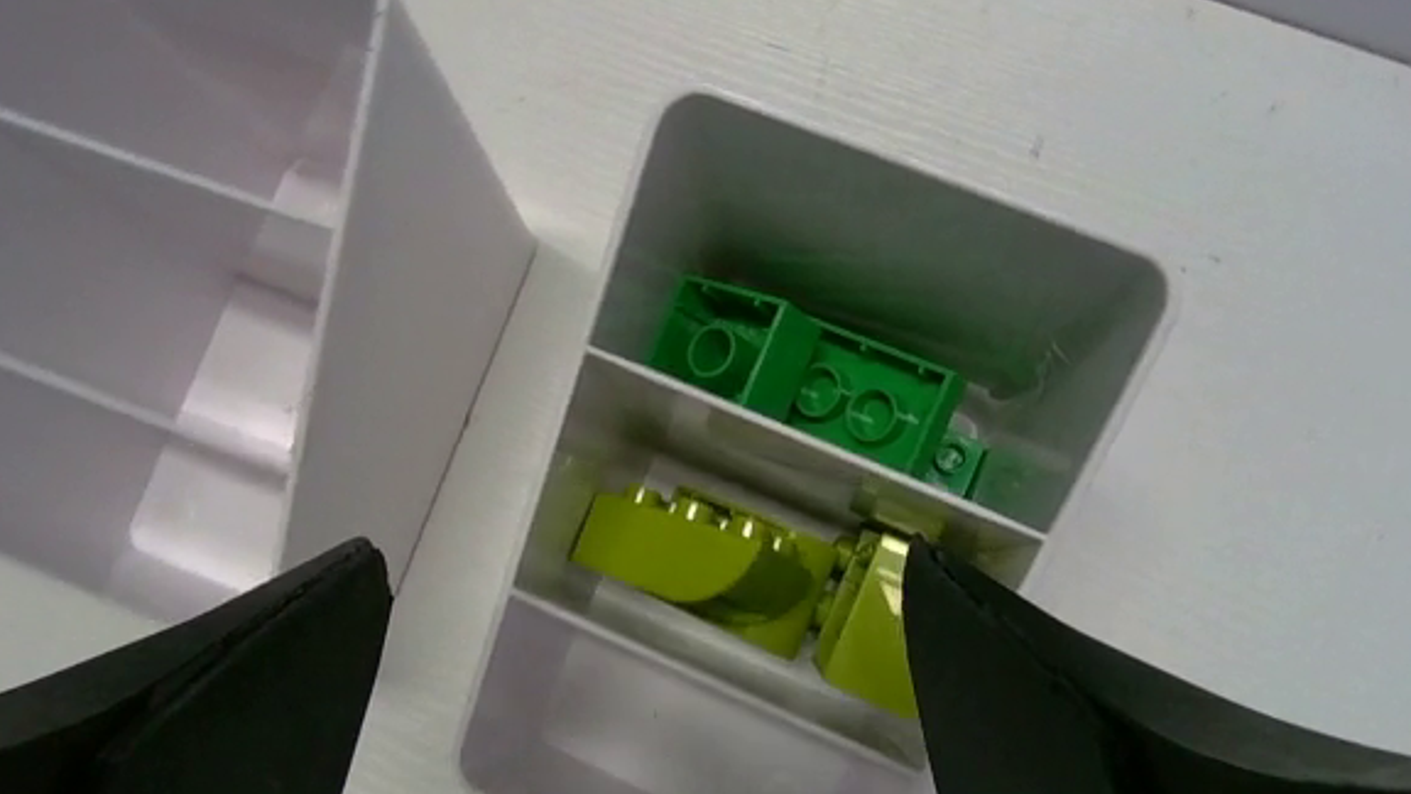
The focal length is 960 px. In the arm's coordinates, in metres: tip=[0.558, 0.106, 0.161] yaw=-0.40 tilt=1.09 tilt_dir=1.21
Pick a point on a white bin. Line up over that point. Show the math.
White bin: at (140, 278)
Where the gripper would land: (679, 592)
Error right in the image ≈ -0.155 m
Error up in the image ≈ 0.089 m
Image right, in the arm's axes = (cos(yaw), sin(yaw)) = (cos(-0.40), sin(-0.40)) = (0.921, -0.389)
Image up, in the arm's axes = (-sin(yaw), cos(yaw)) = (0.389, 0.921)
Move = error right × image right + error up × image up = -0.155 × (0.921, -0.389) + 0.089 × (0.389, 0.921) = (-0.108, 0.142) m
New position = tip + move = (0.558, 0.106) + (-0.108, 0.142) = (0.450, 0.248) m
Length of the move = √((-0.108)² + 0.142²) = 0.178 m
Lined up before moving (within 0.02 m)? 0.178 ≥ 0.02, so no
